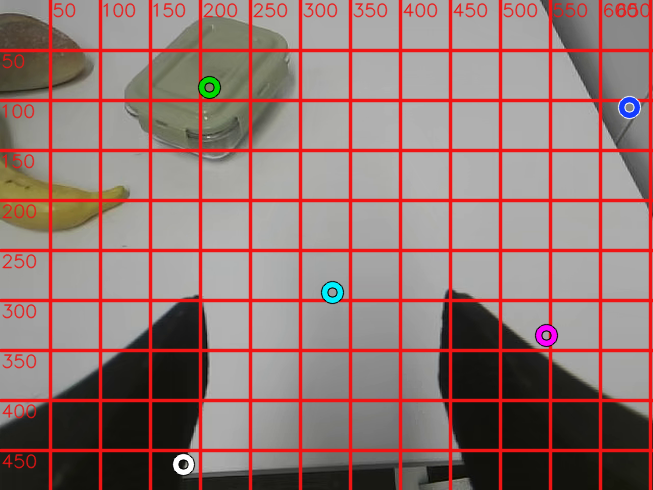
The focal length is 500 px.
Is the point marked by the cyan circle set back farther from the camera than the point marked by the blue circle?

No.

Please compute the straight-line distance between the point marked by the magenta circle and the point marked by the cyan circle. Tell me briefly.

~6.2in

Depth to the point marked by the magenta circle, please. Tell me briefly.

Somewhere near 14.2in.

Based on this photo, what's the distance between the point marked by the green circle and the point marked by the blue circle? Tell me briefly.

Somewhere around 15.6in.

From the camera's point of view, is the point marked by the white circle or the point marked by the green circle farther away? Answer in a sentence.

The farther one is the point marked by the green circle.

